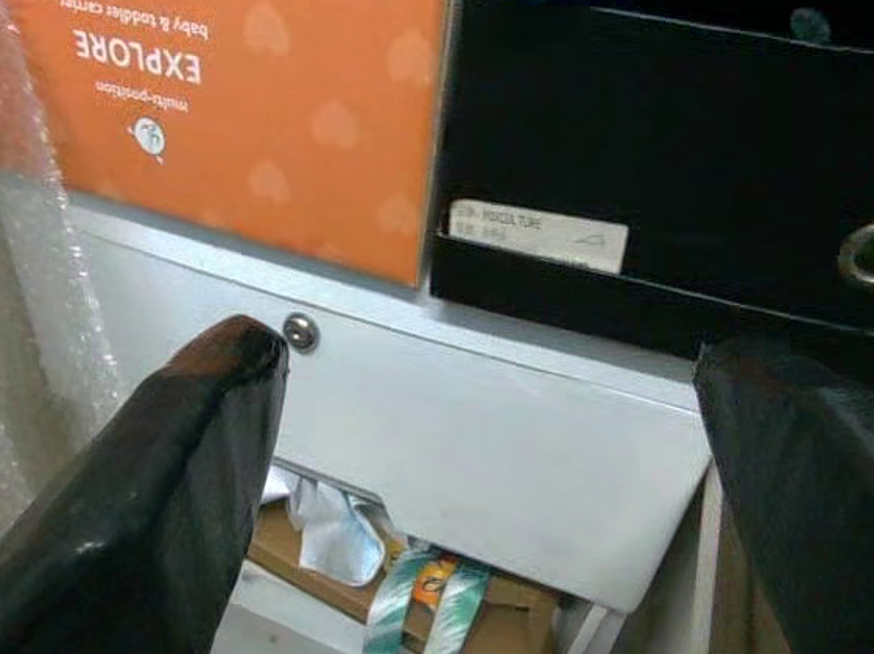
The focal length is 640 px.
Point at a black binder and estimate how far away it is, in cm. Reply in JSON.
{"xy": [690, 161], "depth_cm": 21.2}
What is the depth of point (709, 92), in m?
0.199
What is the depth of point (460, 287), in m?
0.275
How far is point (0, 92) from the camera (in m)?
0.302
